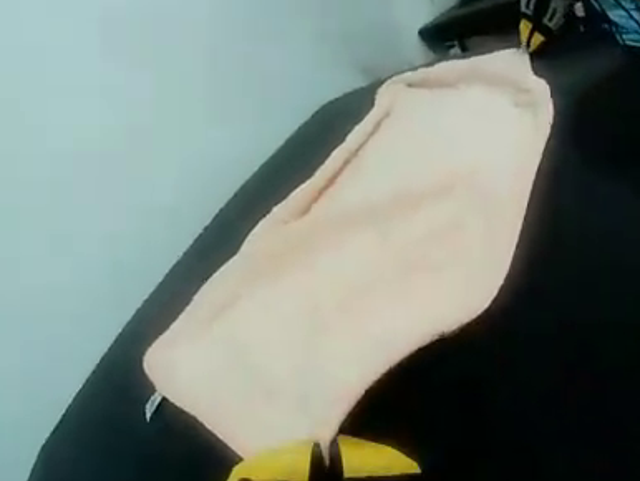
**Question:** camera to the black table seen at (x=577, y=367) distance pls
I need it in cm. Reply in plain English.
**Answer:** Somewhere near 12.0 cm.

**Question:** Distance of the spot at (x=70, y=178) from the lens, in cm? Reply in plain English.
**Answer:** The spot at (x=70, y=178) sits about 48.9 cm away.

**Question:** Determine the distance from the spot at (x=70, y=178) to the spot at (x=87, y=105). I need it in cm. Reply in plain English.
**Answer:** Around 13.8 cm, point to point.

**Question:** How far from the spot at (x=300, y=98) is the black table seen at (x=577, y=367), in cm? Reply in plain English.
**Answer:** They're about 84.0 cm apart.

